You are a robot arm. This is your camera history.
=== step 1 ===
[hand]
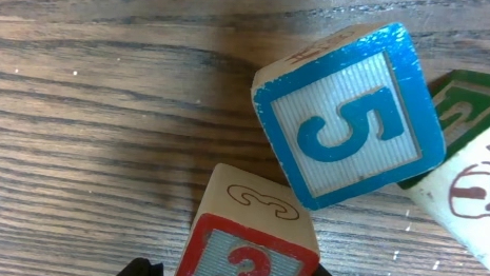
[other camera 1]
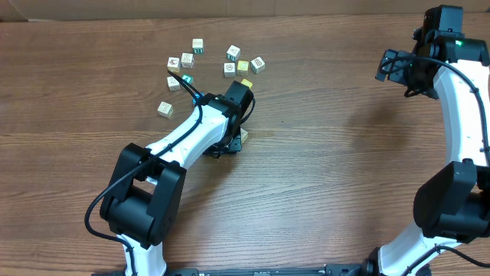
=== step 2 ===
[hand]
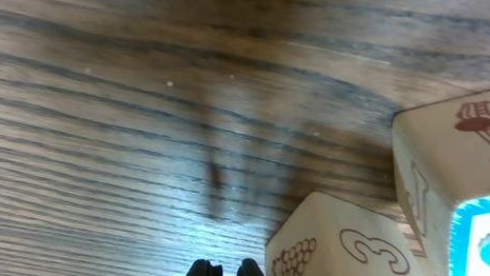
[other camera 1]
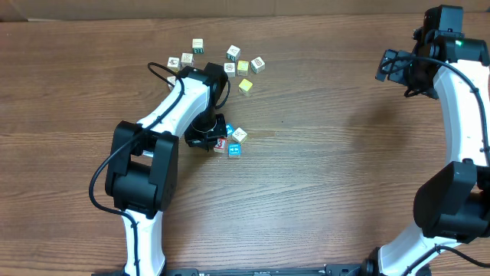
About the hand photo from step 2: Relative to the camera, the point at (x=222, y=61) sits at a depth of 76 millimetres.
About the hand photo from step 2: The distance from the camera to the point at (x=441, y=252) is 70 millimetres.
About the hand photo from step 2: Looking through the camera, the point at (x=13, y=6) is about 69 millimetres away.
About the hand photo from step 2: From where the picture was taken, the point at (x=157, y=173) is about 93 millimetres away.
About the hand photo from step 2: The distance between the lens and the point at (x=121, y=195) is 98 millimetres.
